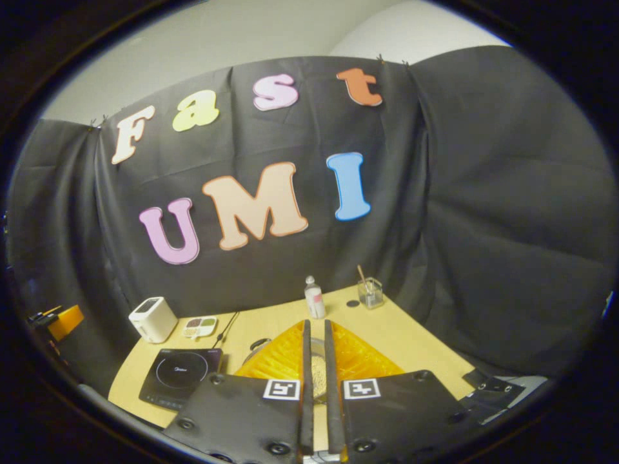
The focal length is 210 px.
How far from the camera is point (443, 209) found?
90.2 centimetres

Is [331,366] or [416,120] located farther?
[416,120]

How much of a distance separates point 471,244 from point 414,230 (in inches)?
13.42

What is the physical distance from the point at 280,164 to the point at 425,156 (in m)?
0.80

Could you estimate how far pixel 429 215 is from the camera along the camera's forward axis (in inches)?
39.66

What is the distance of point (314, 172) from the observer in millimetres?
816

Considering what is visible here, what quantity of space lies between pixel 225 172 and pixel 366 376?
2.668 ft

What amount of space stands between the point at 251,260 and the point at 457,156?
1087 mm

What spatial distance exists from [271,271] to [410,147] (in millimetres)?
965

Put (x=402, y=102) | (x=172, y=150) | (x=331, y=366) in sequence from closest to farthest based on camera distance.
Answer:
(x=331, y=366)
(x=172, y=150)
(x=402, y=102)

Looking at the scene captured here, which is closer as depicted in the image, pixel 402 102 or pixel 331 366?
pixel 331 366

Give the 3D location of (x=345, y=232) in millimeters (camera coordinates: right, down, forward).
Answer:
(158, 1, 904)

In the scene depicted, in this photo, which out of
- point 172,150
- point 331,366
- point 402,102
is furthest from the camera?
point 402,102

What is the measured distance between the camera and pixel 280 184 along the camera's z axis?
0.77 metres

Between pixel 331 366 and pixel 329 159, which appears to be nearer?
pixel 331 366

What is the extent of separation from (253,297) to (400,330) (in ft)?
1.95

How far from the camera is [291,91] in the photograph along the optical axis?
0.75m

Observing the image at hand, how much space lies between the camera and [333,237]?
34.70 inches

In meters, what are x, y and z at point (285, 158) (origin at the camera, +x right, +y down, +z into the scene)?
(-0.096, -0.331, 0.767)

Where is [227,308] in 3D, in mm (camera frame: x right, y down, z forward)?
(-358, 374, 795)

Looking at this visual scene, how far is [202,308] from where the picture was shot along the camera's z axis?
770 millimetres

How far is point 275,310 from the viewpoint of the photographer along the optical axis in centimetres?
81.5

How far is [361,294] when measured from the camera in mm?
763
